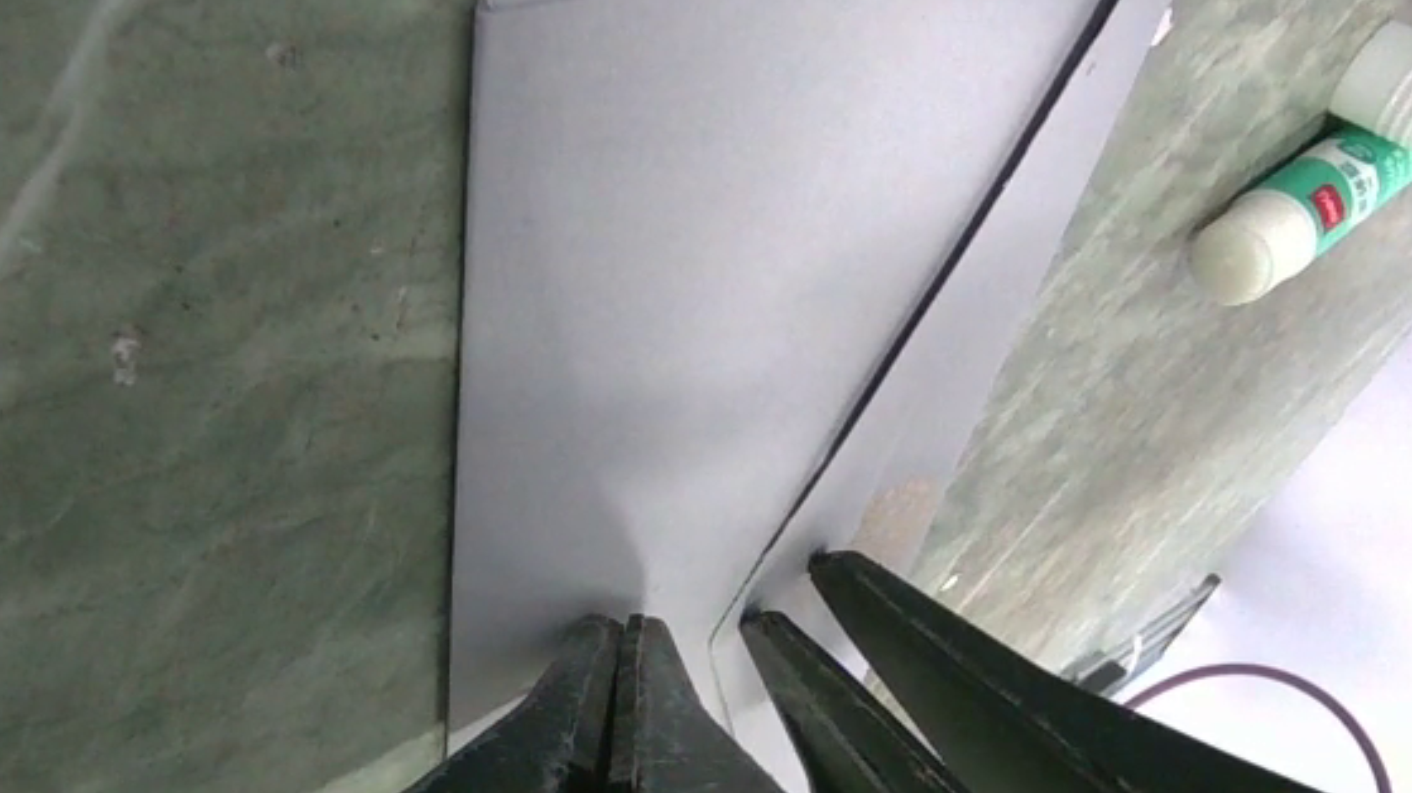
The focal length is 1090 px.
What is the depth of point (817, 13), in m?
0.10
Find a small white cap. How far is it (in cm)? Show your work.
Position in the image: (1254, 248)
Opposite edges: (1226, 215), (1281, 281)
Apparent size = sqrt((1281 - 1226)^2 + (281 - 215)^2) = 86 px
True size ≈ 1.7 cm
Depth = focal length * true size / apparent size = 1090 * 1.7 / 86 = 21.5 cm
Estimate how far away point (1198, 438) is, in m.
0.37
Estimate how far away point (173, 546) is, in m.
0.09
